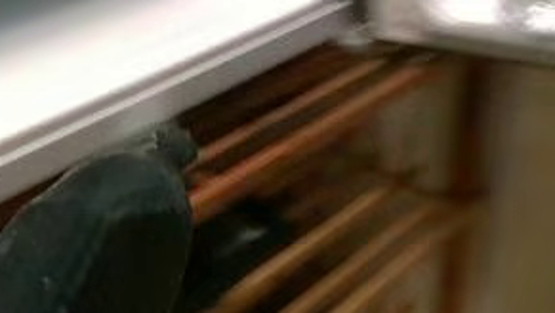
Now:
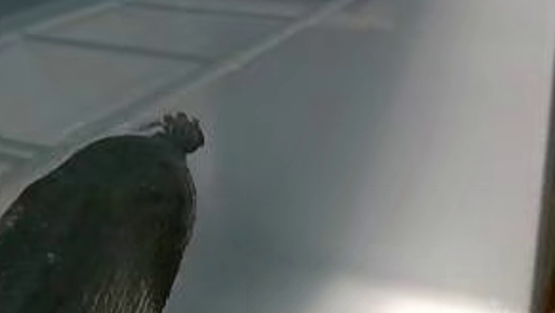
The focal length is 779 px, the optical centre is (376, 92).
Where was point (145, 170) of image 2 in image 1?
on the gripper
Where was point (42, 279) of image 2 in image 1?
on the gripper
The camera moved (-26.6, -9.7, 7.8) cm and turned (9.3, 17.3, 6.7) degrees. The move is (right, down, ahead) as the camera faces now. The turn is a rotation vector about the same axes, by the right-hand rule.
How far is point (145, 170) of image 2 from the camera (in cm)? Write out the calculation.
Match in image 1: it moves with the camera, so can't triangulate
Depth: about 8.3 cm
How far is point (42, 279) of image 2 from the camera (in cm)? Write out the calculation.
Match in image 1: it moves with the camera, so can't triangulate
Depth: about 6.5 cm
